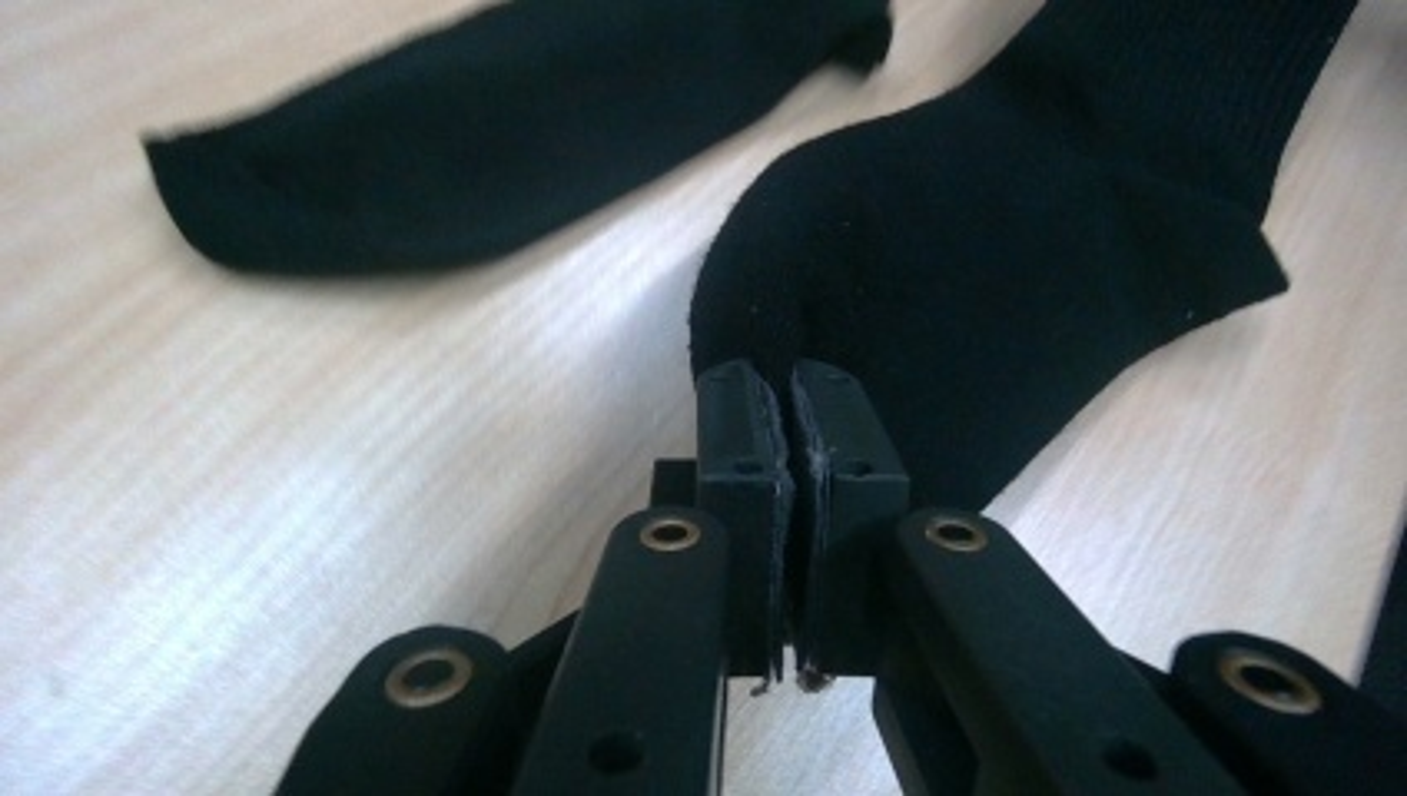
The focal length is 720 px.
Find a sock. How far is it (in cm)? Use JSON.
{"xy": [990, 240], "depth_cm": 17.2}
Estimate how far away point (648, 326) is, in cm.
16.4
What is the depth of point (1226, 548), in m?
0.157
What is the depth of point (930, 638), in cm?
6.5
